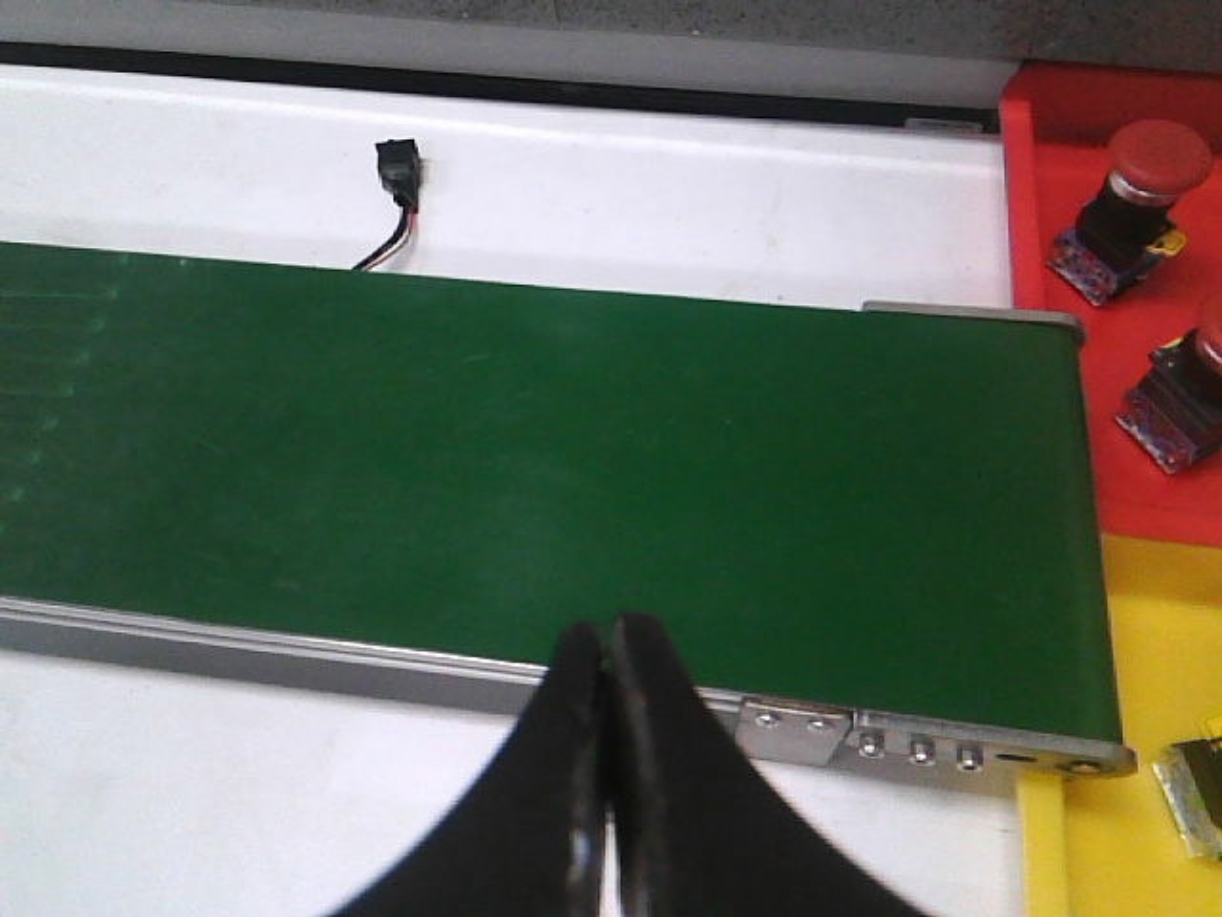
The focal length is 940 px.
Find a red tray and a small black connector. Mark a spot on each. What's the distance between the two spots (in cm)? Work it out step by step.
Red tray: at (1062, 109), depth: about 45.6 cm
Small black connector: at (396, 153), depth: about 48.2 cm
Gap in the image plane: about 32.6 cm
Depth gap = 48.2 - 45.6 = 2.6 cm
Straight-line distance = sqrt(gap in the image plane^2 + depth gap^2) = sqrt(32.6^2 + 2.6^2) = 32.7 cm
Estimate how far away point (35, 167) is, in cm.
51.4
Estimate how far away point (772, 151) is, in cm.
48.8
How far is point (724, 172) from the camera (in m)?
0.483
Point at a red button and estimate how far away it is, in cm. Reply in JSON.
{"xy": [1159, 157], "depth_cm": 36.6}
